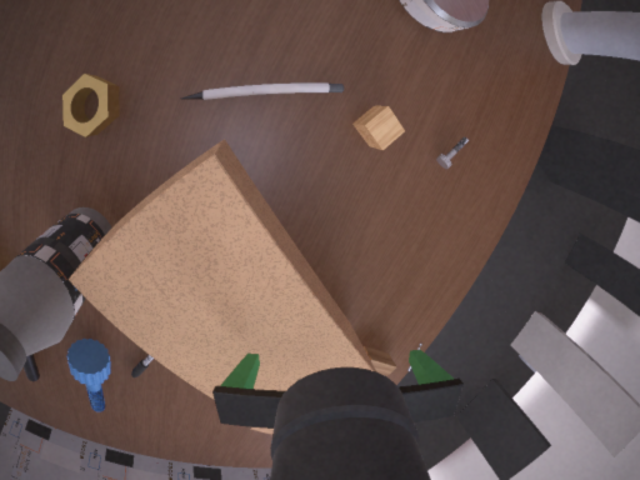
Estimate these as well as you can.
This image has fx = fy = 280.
the pen at [265, 90] depth (from camera) (mm) = 172
the bolt at [450, 153] z-depth (mm) = 229
real distance the block at [379, 126] to the plug at [141, 366] (mm) = 317
foreground pick, the bottle at [44, 288] vs the nut at [78, 104] = bottle
the block at [379, 126] depth (from camera) (mm) = 187
the box at [216, 283] range from camera (mm) = 138
